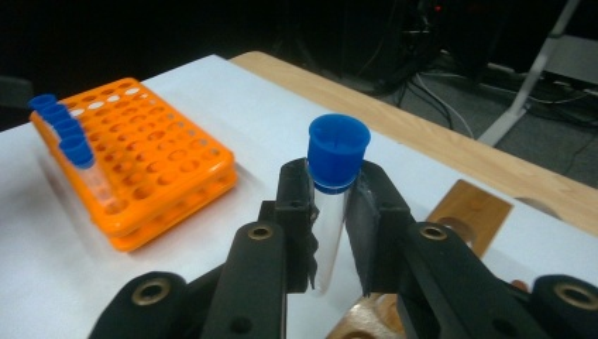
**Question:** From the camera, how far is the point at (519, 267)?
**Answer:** 25.0 cm

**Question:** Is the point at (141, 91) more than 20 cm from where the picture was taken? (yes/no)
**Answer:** yes

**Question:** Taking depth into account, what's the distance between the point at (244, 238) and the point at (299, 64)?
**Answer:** 162.6 cm

